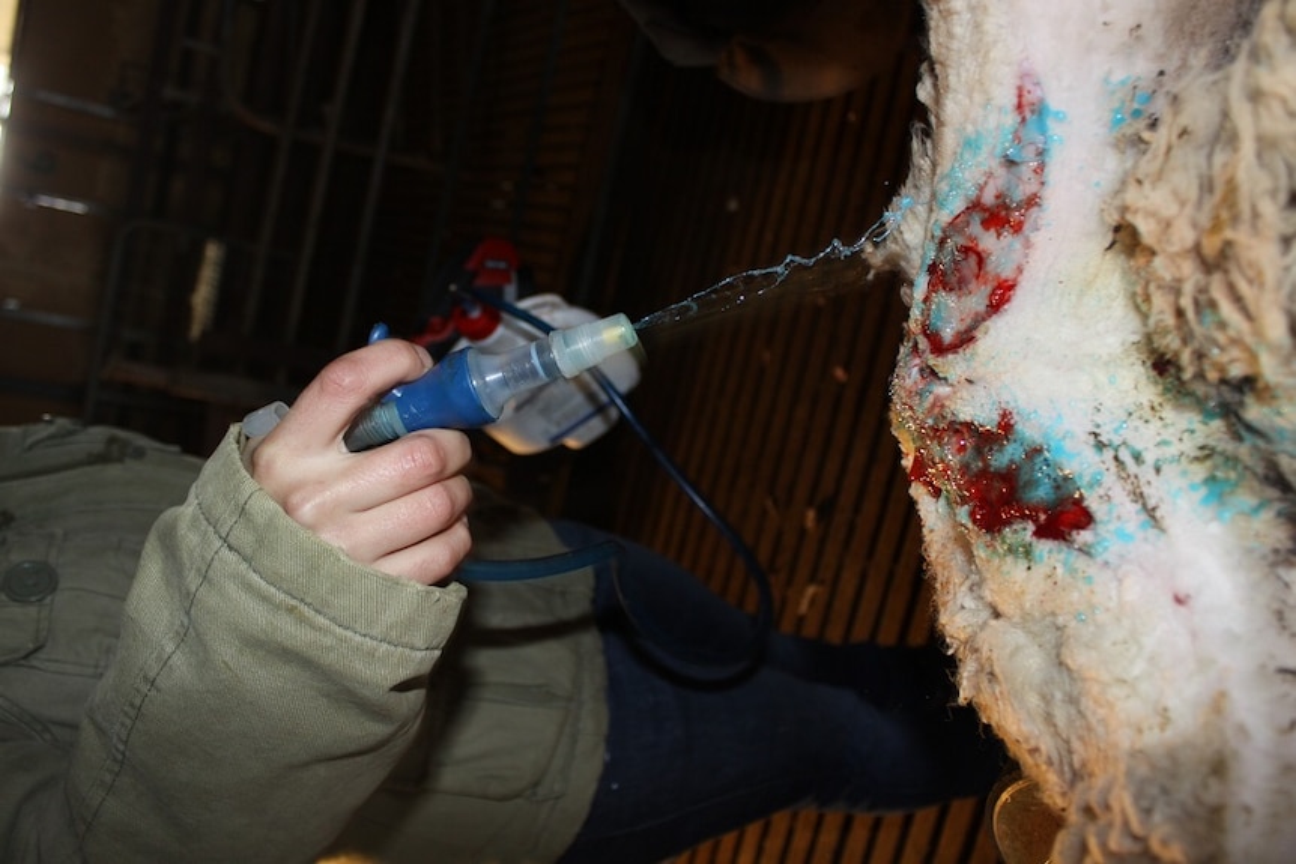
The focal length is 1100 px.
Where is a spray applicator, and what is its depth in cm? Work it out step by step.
Position in the image: (487, 380)
Opposite edges: (346, 435), (632, 329)
Span in the image = sqrt((632 - 346)^2 + (435 - 329)^2) = 305 px
Real span ≈ 11.5 cm
Distance = focal length * real span / span in the image = 1100 * 11.5 / 305 = 41.5 cm
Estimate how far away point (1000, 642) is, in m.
0.334
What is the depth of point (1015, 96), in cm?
33.4
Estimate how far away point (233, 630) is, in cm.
40.1
